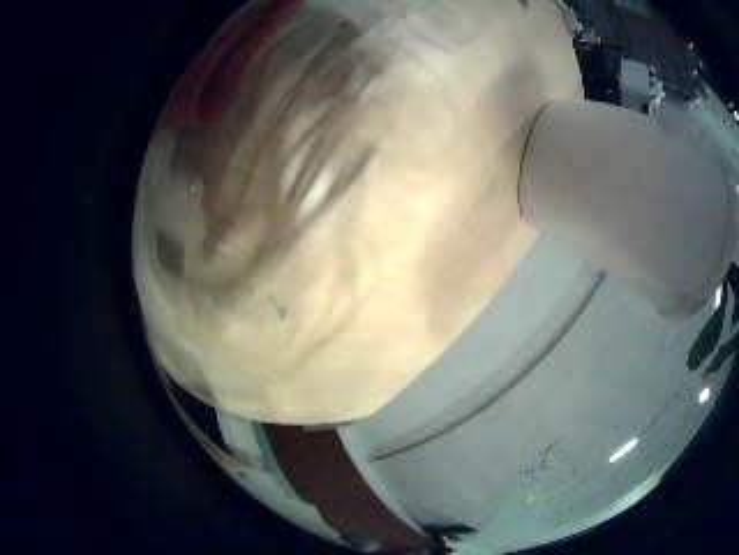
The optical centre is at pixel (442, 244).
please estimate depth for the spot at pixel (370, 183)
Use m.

0.086

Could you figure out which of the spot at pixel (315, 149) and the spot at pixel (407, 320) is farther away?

spot at pixel (407, 320)

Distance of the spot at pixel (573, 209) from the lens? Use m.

0.122

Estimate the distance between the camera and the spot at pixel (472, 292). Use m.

0.217

